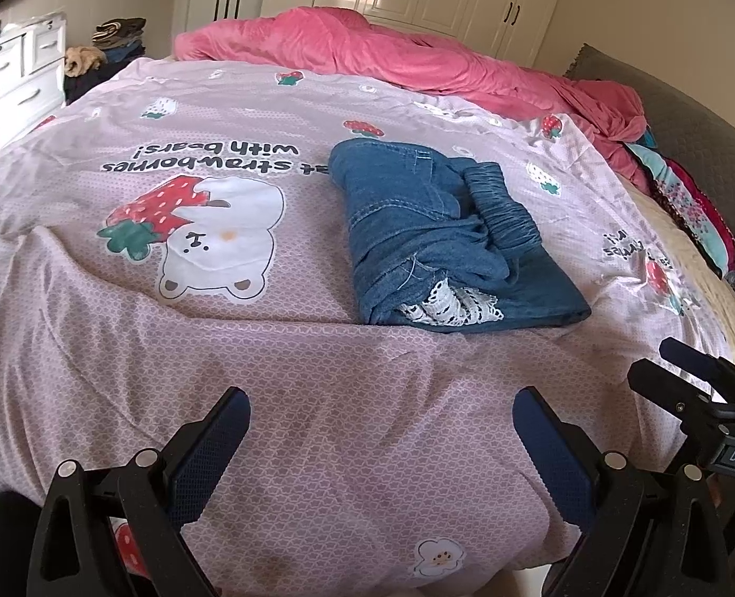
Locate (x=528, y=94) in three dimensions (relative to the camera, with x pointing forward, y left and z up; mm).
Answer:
(769, -491, 637)

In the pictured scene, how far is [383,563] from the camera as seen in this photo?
0.114 m

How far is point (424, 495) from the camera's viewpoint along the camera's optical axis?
13.3 centimetres

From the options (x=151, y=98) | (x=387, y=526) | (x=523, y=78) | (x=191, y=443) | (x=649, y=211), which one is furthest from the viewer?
(x=523, y=78)

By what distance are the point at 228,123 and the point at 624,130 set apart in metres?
1.259

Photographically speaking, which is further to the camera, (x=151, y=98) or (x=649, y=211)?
(x=649, y=211)

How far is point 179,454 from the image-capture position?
6.7cm

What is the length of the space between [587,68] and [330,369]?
2435mm

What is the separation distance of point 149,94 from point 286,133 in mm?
321

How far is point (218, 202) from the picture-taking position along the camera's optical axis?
236 mm

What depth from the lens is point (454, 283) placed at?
181 mm

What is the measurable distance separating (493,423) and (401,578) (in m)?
0.098

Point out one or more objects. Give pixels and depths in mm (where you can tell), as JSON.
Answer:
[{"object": "grey headboard", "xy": [722, 140]}, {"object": "pink strawberry-print bedspread", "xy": [222, 346], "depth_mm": 154}]

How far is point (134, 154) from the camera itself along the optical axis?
0.838 ft

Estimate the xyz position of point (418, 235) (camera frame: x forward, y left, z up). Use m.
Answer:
(0.165, -0.026, 0.033)

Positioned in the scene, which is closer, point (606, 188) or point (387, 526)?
point (387, 526)

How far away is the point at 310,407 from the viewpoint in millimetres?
147

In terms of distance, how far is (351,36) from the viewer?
0.612 meters
